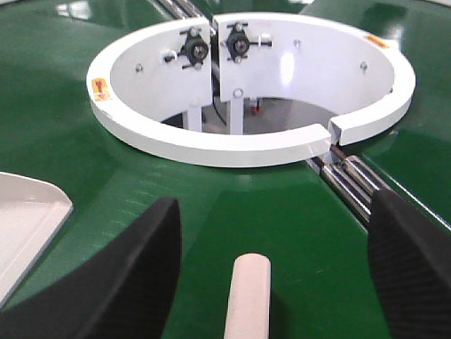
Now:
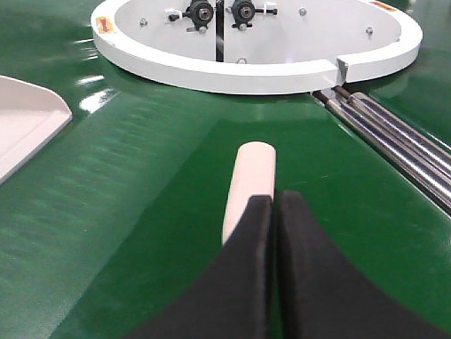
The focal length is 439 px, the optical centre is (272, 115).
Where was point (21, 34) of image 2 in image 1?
[19, 96]
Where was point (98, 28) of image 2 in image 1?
[94, 95]
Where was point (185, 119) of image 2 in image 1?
[183, 203]
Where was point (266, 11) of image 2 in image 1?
[261, 43]
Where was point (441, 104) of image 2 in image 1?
[433, 166]
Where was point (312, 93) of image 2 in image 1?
[307, 160]
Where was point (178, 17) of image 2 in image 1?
[173, 57]
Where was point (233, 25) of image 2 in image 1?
[229, 58]
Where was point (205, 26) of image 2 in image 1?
[200, 62]
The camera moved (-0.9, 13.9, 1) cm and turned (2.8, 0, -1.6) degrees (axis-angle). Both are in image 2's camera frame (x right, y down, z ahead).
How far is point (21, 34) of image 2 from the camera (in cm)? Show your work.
Match in image 1: (19, 96)
Lens distortion: small
Corrected for the turn = (19, 96) rotated by (-2.8, 0, 1.6) degrees = (20, 110)
Disparity in y = 110 - 34 = 76 px
Pixels from centre = 110 - 115 = -5 px
Depth = (focal length * move down - pixels from centre * move ahead) / disparity = (439 * 13.9 - (-5) * 1) / 76 = (6102.1 - (-5)) / 76 = 6107.1 / 76 = 80.4 cm
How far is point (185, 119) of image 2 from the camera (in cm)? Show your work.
Match in image 1: (183, 203)
Lens distortion: small
Corrected for the turn = (183, 203) rotated by (-2.8, 0, 1.6) degrees = (179, 223)
Disparity in y = 223 - 119 = 104 px
Pixels from centre = 223 - 115 = 108 px
Depth = (focal length * move down - pixels from centre * move ahead) / disparity = (439 * 13.9 - 108 * 1) / 104 = (6102.1 - 108) / 104 = 5994.1 / 104 = 57.6 cm
